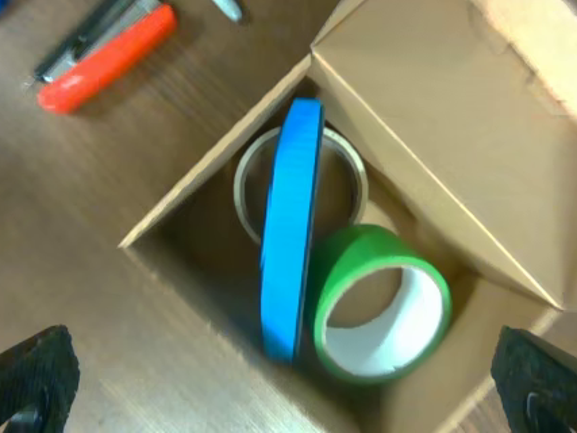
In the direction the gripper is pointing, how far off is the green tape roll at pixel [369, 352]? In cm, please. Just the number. 15.0
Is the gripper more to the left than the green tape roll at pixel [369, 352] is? yes
